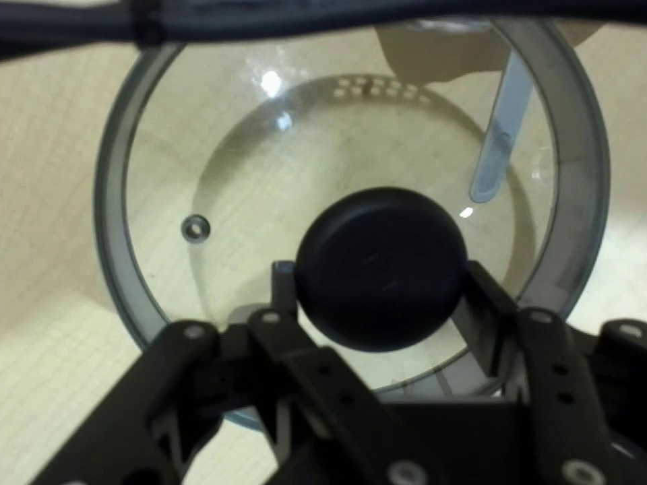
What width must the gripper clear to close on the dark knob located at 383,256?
5.3 centimeters
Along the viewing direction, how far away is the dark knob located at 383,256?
14.9 centimeters
